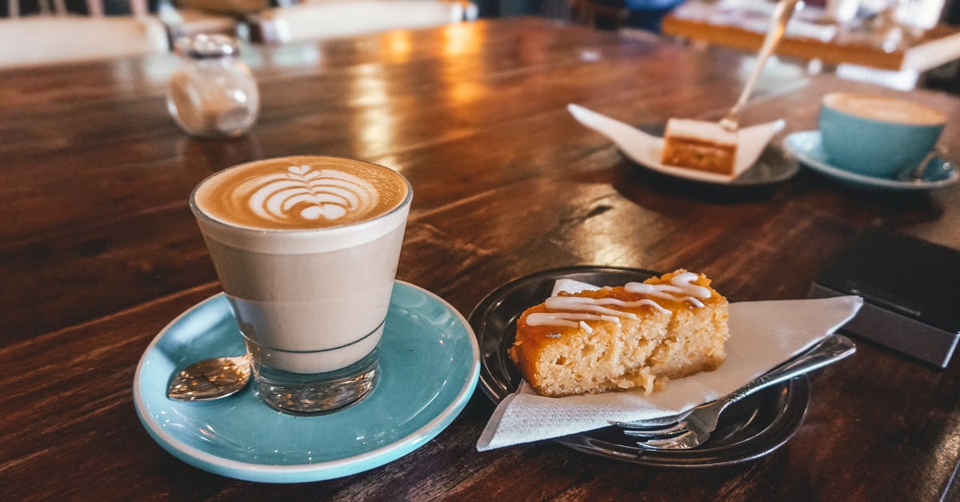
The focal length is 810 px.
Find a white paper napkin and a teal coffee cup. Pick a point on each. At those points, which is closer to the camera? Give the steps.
White paper napkin: at (742, 366), depth ≈ 35.8 cm
Teal coffee cup: at (877, 133), depth ≈ 59.2 cm
Comparison: 35.8 < 59.2
Answer: white paper napkin
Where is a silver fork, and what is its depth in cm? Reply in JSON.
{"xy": [711, 411], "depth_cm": 33.3}
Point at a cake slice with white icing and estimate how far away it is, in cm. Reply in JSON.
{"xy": [623, 337], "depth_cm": 34.7}
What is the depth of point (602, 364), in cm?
34.3
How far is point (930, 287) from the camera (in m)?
0.401
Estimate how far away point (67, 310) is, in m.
0.403
